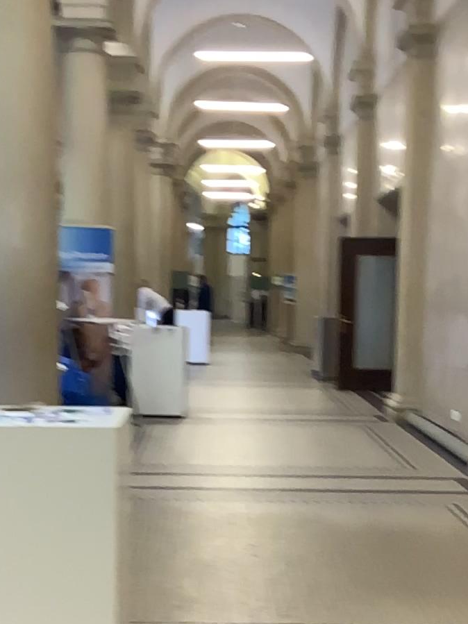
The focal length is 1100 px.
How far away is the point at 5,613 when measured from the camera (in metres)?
3.64

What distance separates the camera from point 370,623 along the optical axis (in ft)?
15.3

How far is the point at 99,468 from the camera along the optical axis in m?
3.66

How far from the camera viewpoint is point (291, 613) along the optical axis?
187 inches
